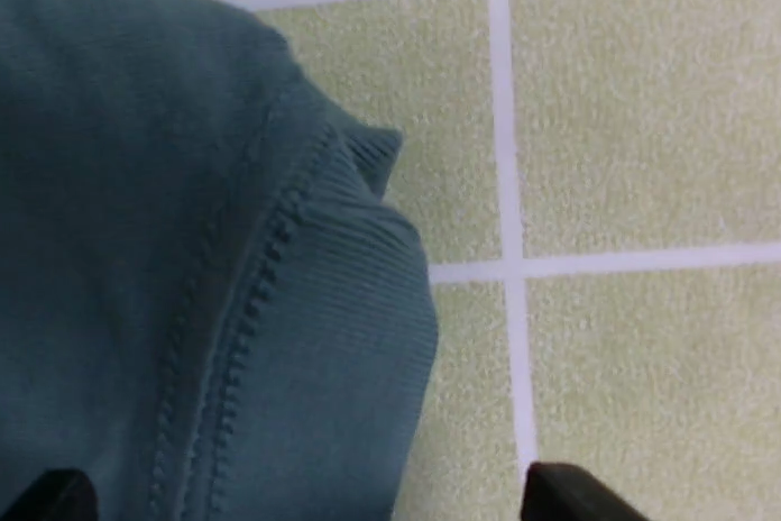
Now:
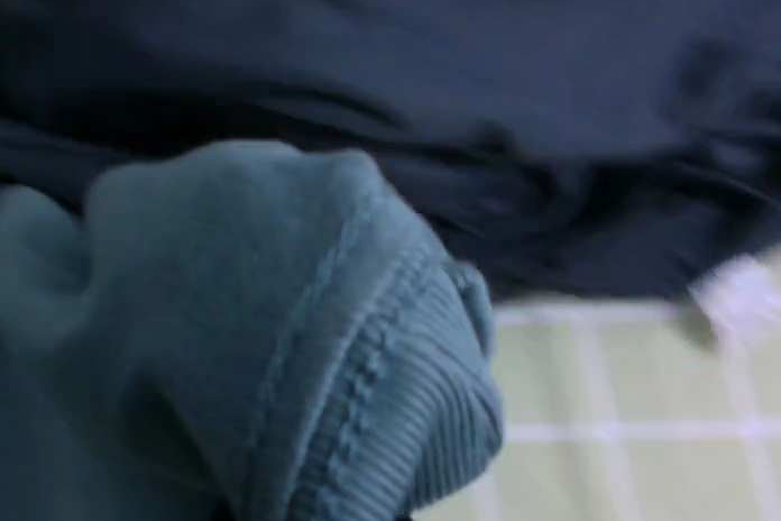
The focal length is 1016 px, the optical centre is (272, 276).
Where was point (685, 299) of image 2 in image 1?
out of view
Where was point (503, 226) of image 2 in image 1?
out of view
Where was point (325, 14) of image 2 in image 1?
out of view
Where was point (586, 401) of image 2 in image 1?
out of view
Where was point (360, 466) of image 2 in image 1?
moved
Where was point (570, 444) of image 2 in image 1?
out of view
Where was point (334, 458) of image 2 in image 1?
moved
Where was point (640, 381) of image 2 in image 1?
out of view
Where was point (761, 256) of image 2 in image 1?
out of view
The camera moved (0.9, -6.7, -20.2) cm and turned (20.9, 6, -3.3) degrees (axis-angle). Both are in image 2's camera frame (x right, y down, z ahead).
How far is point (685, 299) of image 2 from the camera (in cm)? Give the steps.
Match in image 1: out of view, so can't triangulate
Depth by eye ≈ 34.8 cm
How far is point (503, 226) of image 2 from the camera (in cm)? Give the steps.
Match in image 1: out of view, so can't triangulate
Depth by eye ≈ 31.7 cm
